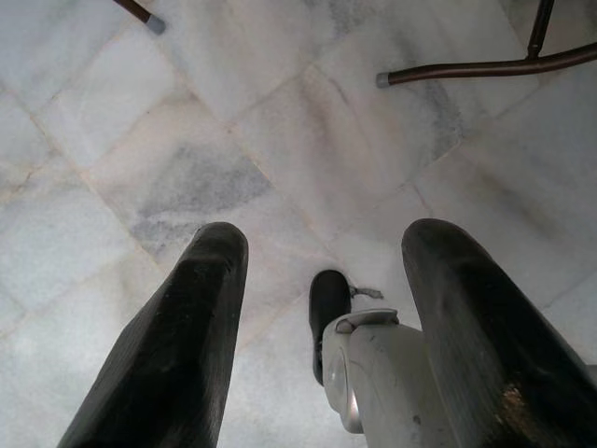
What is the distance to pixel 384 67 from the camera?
68.7 cm

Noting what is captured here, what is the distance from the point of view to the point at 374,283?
26.13 inches

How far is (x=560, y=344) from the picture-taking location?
61mm

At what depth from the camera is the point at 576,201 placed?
677mm

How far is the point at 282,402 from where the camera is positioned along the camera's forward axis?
2.147ft

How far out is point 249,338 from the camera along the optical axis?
2.171 feet

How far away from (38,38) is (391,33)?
0.636 m

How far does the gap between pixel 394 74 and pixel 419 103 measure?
3.00 inches

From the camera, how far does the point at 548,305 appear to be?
2.179ft

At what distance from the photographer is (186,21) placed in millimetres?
698

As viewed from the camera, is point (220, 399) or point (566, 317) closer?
point (220, 399)

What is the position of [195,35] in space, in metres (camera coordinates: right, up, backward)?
(-0.186, 0.338, -0.695)

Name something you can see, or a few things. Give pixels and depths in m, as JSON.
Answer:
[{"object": "pale marble floor tiles", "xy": [186, 139], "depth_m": 0.683}]

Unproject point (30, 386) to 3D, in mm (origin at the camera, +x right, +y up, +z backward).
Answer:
(-467, -286, -676)

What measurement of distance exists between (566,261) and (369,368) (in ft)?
1.929

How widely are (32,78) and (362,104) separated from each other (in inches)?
23.39

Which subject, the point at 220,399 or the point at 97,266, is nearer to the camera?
the point at 220,399

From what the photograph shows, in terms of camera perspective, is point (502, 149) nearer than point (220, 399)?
No
